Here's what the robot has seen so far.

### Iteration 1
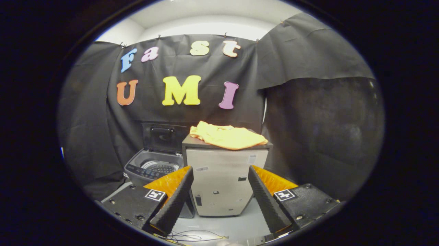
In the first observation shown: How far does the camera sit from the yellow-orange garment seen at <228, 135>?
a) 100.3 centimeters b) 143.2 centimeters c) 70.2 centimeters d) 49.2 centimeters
d
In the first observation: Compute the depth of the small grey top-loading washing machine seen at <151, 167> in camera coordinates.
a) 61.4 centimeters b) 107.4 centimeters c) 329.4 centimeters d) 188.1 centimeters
a

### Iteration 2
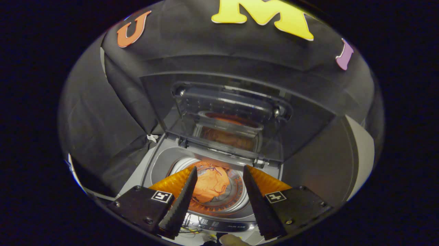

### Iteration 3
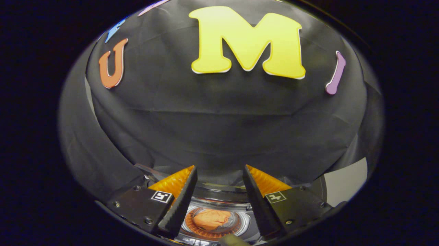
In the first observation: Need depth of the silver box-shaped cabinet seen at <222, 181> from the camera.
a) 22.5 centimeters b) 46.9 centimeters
b
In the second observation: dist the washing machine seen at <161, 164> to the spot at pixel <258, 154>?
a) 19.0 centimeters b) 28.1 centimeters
b
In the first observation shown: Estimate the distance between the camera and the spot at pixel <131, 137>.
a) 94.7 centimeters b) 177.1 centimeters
a
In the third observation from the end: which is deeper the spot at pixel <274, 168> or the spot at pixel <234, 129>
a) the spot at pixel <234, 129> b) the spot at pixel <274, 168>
b
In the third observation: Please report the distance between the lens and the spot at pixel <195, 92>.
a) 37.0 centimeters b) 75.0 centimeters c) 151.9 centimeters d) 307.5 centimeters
a
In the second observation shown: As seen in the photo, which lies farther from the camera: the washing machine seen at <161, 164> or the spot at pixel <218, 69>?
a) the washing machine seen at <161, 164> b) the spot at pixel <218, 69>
b
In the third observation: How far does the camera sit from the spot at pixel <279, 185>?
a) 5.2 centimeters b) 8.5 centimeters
b
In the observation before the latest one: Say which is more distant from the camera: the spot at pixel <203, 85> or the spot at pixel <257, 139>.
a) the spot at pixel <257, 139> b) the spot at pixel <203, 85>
a
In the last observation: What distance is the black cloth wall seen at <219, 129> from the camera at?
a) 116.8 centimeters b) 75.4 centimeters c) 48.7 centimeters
c
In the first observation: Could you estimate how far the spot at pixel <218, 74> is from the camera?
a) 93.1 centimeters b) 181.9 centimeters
a
